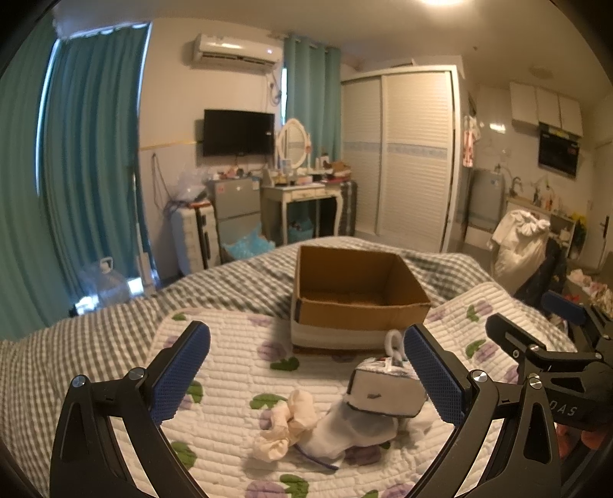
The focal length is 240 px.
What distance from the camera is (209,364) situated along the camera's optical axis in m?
0.30

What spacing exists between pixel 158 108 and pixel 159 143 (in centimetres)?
32.3

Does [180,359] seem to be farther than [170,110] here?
No

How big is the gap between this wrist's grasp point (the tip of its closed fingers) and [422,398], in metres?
0.17

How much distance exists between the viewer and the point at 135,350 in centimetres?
29.2

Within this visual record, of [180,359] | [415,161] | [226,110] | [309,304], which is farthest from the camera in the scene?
[415,161]

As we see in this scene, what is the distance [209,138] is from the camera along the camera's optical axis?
1.69 meters

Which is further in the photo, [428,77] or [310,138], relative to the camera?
[310,138]

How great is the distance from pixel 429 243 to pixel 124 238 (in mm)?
2857

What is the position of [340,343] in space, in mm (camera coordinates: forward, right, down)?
(339, 55, 132)

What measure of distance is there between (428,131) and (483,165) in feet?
4.71

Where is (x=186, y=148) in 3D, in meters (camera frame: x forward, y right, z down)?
(1.646, -0.989, -0.911)

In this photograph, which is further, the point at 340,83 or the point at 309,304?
the point at 340,83

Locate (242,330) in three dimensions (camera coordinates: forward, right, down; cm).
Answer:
(37.2, -10.3, 12.3)

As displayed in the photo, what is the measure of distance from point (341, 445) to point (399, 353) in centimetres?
16.5

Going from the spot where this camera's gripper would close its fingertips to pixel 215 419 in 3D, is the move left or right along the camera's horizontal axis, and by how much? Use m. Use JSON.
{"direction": "left", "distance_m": 0.109}

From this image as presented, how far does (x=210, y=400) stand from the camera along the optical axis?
0.25m

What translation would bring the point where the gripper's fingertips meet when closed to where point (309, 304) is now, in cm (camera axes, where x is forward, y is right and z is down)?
(17.8, 0.7, 2.8)

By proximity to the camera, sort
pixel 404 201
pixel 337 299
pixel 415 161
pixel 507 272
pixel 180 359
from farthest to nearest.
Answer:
pixel 404 201 → pixel 415 161 → pixel 507 272 → pixel 337 299 → pixel 180 359

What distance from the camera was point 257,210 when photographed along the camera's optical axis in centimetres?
189.7

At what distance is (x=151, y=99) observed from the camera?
1303 mm

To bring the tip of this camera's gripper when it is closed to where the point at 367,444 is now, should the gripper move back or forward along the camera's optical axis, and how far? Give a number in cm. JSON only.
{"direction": "forward", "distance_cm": 6.6}

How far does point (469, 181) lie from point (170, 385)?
315.6 centimetres

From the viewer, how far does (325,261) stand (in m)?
0.48

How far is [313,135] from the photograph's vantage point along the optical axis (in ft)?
7.79

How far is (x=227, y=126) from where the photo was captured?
1.74 meters

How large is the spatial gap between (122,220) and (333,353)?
6.625 feet
